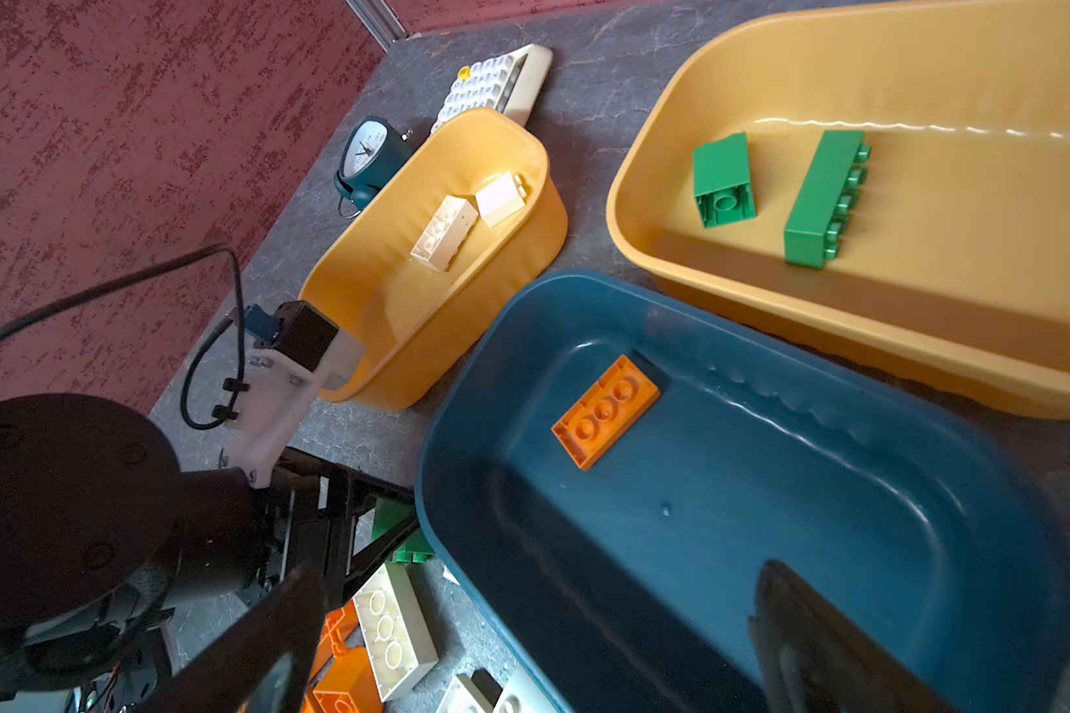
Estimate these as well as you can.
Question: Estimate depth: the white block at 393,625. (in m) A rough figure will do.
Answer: 0.27 m

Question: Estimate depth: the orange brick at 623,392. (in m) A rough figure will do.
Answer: 0.27 m

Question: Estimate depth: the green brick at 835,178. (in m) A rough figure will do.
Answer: 0.23 m

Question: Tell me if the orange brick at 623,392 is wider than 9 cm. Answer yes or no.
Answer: No

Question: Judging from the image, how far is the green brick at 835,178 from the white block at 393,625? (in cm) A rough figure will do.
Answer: 35 cm

